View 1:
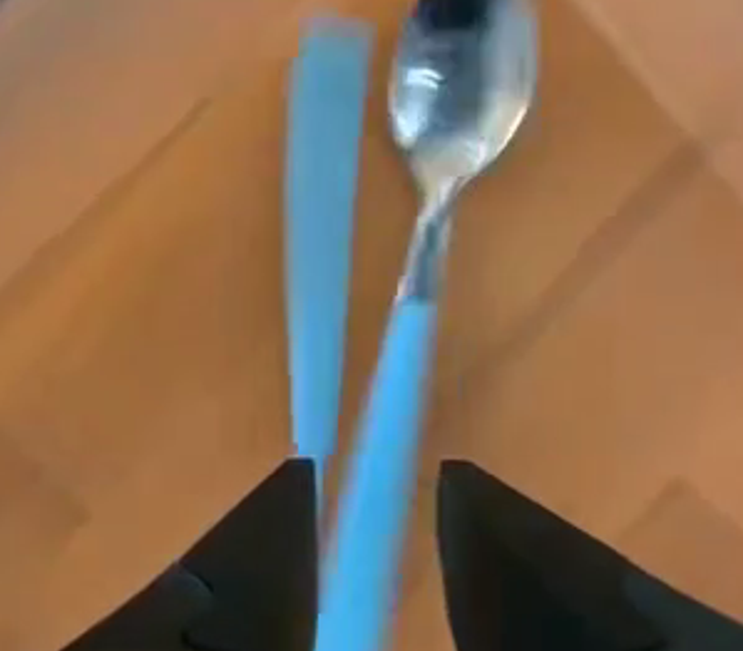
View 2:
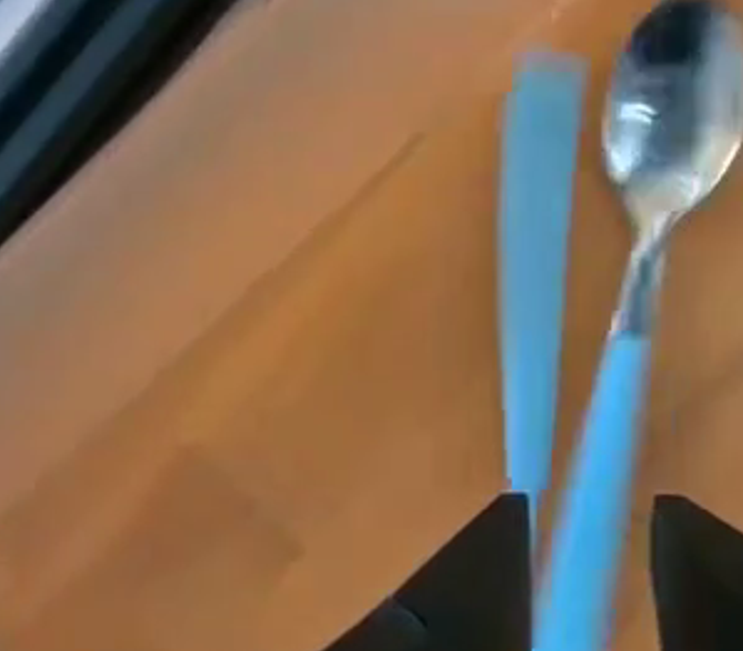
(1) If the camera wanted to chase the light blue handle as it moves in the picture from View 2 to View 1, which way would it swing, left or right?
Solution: Left
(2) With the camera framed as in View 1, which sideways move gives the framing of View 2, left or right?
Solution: Left
